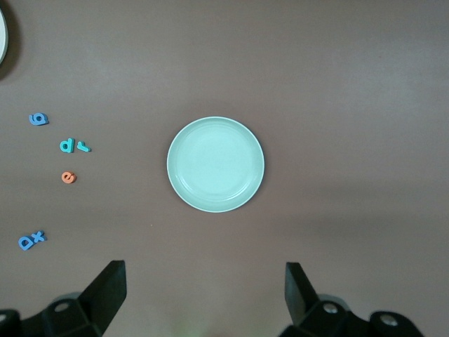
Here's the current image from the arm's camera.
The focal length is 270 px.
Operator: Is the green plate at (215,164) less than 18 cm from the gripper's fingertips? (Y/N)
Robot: N
